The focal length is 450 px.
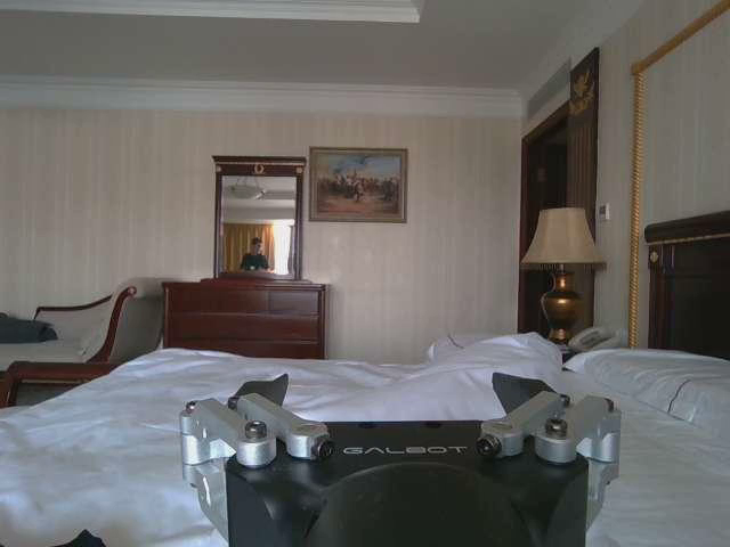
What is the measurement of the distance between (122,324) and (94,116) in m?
1.87

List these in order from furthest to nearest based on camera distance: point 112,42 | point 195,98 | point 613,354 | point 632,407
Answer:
1. point 195,98
2. point 112,42
3. point 613,354
4. point 632,407

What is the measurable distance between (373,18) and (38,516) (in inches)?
114.32

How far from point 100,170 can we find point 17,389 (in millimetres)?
2512

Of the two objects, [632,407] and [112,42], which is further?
[112,42]

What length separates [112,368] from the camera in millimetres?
1727

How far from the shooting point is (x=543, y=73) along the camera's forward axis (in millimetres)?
3216

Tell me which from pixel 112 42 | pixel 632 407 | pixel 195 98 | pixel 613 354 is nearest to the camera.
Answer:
pixel 632 407

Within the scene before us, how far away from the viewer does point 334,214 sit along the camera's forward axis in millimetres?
3689

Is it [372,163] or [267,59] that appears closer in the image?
[267,59]

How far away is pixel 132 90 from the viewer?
11.984ft

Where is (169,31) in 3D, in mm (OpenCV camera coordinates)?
(-1279, -1611, 2879)

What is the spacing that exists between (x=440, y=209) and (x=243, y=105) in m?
1.83

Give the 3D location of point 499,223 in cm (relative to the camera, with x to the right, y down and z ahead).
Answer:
(109.3, -46.6, 372.7)

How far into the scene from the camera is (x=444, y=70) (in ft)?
11.02

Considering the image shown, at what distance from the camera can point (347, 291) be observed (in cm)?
370.7

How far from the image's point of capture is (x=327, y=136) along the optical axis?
3.69 meters

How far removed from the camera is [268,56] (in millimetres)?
3196

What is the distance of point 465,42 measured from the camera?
116.83 inches

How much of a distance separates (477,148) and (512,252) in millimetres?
910

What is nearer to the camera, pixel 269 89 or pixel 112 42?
pixel 112 42

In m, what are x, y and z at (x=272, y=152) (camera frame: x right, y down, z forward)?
(-0.781, -1.052, 3.684)

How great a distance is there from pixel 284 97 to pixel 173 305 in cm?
189.1
